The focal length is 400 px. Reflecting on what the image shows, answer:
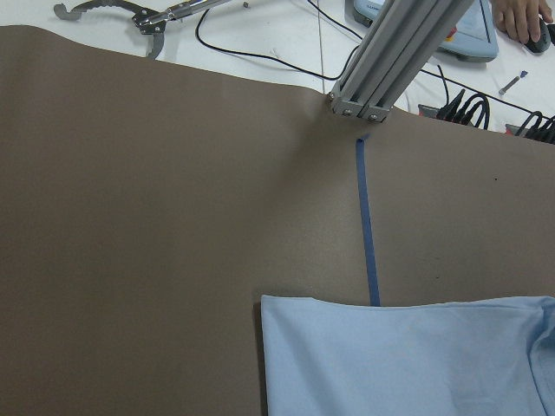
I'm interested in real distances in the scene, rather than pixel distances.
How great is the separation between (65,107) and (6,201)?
107 mm

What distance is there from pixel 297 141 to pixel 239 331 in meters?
0.21

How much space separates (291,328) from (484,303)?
20.9cm

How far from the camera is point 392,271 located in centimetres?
39.9

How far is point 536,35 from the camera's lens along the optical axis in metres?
0.84

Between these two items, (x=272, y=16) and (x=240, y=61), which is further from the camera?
(x=272, y=16)

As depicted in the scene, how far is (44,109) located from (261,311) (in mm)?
272

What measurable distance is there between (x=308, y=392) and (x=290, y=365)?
2.5cm

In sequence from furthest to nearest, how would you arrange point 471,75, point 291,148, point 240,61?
point 471,75 > point 240,61 > point 291,148

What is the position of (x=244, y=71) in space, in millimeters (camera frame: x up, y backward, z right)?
(210, -609, -50)

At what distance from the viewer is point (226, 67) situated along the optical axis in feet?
1.98

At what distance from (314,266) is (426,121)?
0.854 ft

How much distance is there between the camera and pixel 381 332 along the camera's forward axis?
0.37 m

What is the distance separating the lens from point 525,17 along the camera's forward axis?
0.83m

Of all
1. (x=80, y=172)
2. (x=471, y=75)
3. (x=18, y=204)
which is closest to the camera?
(x=18, y=204)

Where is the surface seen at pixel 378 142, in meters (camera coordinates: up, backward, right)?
(0.079, -0.471, 0.117)

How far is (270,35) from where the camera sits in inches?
26.04

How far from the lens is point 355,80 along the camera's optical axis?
0.43 metres

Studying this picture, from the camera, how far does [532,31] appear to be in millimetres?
841

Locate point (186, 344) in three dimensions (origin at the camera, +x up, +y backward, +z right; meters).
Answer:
(-0.105, -0.317, -0.071)

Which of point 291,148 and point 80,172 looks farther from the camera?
point 291,148

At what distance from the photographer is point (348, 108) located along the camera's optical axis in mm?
461
